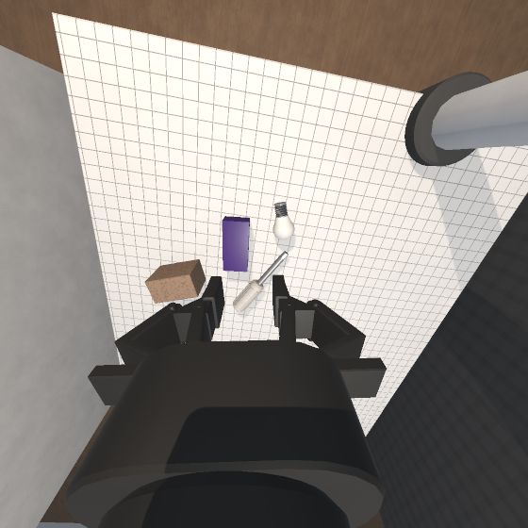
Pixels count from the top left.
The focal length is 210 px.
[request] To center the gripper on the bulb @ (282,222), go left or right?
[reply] Right
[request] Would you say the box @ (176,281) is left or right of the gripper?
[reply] Left
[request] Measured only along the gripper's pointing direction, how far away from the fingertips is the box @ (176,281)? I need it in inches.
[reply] 4.5 inches
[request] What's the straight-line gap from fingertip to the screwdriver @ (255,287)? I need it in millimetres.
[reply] 170 millimetres
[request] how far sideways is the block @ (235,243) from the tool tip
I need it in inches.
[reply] Left by 1.0 inches
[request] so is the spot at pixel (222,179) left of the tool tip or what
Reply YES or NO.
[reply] YES
